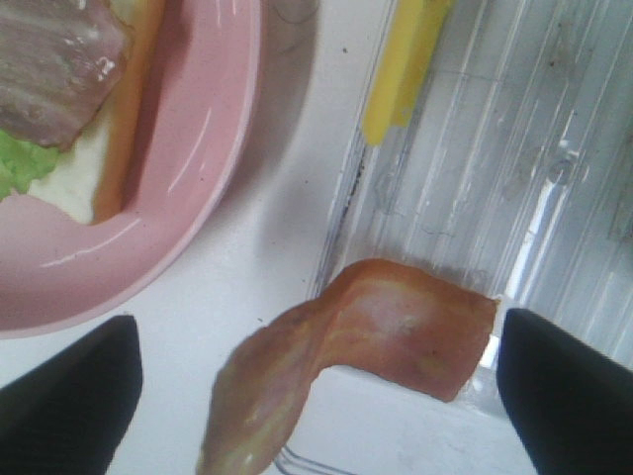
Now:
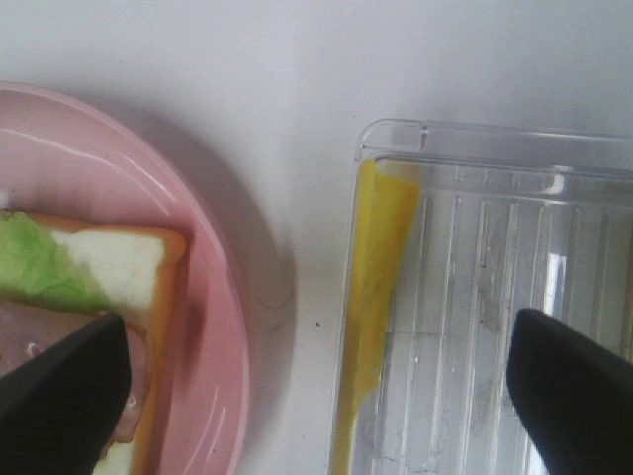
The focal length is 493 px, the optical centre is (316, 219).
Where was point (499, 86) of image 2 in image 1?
out of view
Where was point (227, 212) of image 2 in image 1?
out of view
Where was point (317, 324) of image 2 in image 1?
[344, 50]
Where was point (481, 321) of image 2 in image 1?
[551, 63]
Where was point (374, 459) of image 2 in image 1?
[384, 213]
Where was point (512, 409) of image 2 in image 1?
[561, 175]
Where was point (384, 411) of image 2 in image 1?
[406, 162]
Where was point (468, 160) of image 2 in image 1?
out of view
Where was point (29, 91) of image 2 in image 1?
out of view
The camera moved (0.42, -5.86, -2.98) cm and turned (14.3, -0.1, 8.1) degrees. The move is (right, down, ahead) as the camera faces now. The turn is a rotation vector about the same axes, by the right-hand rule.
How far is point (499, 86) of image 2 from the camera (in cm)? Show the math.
In image 1: out of view, so can't triangulate
Estimated depth ≈ 19.7 cm
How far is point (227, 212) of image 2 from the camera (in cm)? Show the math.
In image 1: out of view, so can't triangulate
Estimated depth ≈ 21.0 cm
